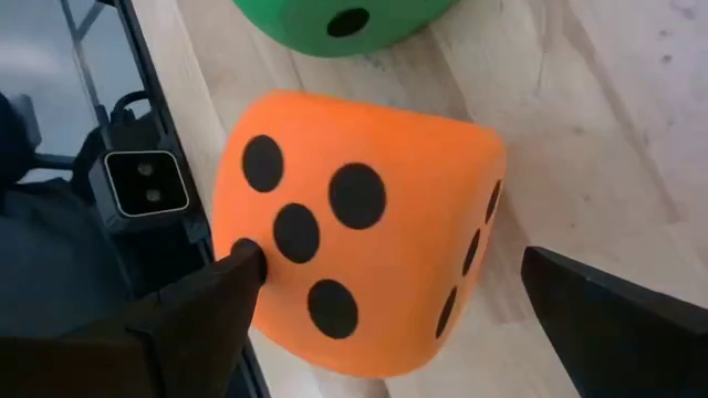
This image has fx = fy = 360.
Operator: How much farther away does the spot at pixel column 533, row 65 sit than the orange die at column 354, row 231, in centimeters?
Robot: 4.6
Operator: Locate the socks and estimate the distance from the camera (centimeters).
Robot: Not in frame
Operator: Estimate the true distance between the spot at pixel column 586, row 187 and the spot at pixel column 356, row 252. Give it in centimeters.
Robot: 9.7
